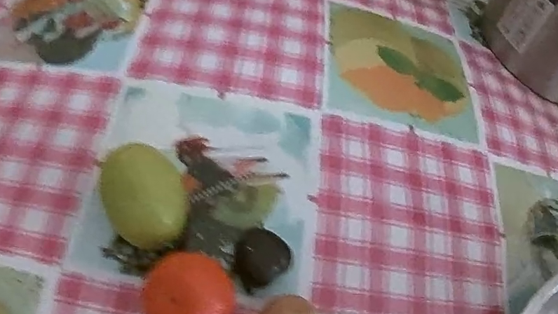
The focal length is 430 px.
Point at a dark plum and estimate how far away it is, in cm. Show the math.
Position in the image: (264, 258)
Edge pixels: (239, 235), (277, 279)
Span in the image = √((277 - 239)² + (279 - 235)²) = 58 px
Physical span ≈ 2.6 cm
Distance = focal length · physical span / span in the image = 430 · 2.6 / 58 = 19.3 cm
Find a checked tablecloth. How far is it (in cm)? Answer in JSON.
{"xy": [224, 58], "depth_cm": 26.1}
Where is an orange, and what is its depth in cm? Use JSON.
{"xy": [189, 296], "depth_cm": 16.7}
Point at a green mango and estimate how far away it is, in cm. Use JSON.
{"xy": [144, 195], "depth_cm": 18.2}
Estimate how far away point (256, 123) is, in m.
0.244
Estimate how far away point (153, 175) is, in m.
0.185
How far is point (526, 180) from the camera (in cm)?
24.9
